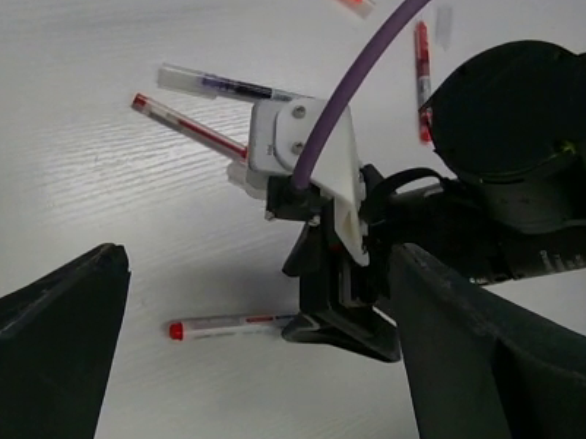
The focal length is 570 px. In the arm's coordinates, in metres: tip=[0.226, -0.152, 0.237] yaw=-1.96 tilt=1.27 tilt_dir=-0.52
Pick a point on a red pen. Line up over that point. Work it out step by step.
Red pen: at (423, 51)
Going straight down, the gripper lands at: (127, 337)
Offset right in the image ≈ 0.236 m
Offset up in the image ≈ 0.252 m
Image right, in the arm's axes = (cos(yaw), sin(yaw)) = (cos(-1.96), sin(-1.96)) = (-0.379, -0.925)
Image up, in the arm's axes = (-sin(yaw), cos(yaw)) = (0.925, -0.379)
Move = offset right × image right + offset up × image up = 0.236 × (-0.379, -0.925) + 0.252 × (0.925, -0.379) = (0.144, -0.314) m
Target = tip + move = (0.226, -0.152) + (0.144, -0.314) = (0.370, -0.466) m
Length of the move = √(0.144² + (-0.314)²) = 0.345 m
Lined up before the move (within 0.02 m)? 0.345 ≥ 0.02, so no
